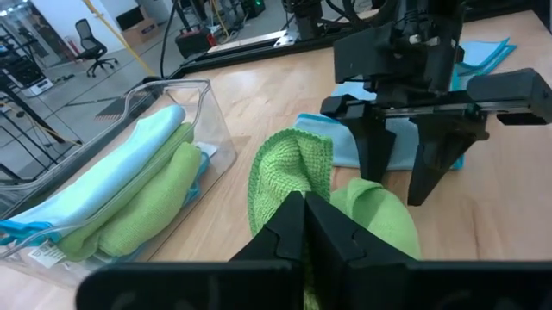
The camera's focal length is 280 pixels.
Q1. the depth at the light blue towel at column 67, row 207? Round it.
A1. Approximately 0.27 meters

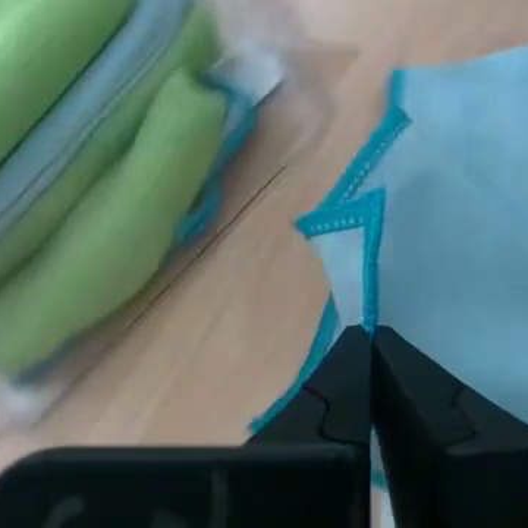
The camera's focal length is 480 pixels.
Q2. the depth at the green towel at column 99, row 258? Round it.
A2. Approximately 0.20 meters

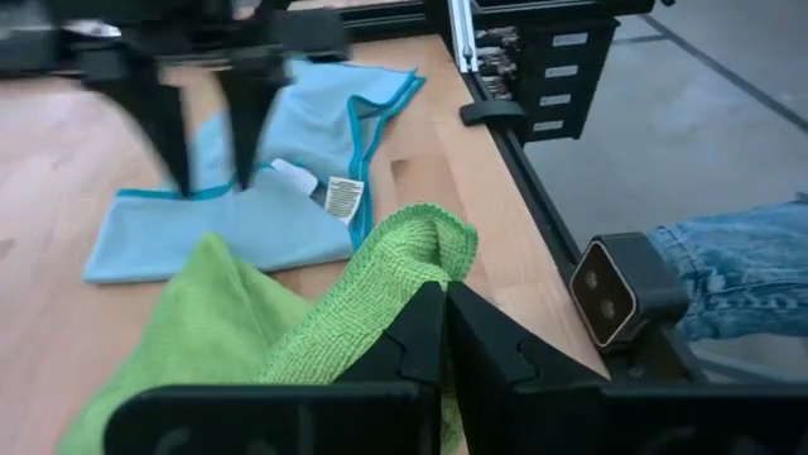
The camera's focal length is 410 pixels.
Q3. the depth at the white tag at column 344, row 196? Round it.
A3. Approximately 0.29 meters

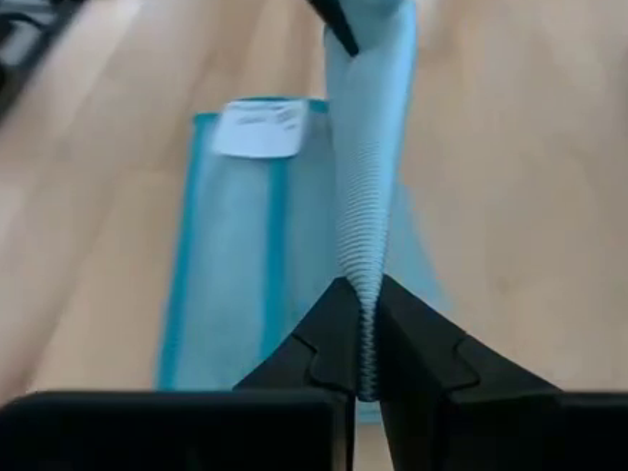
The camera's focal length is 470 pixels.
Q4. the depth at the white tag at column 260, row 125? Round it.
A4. Approximately 0.27 meters

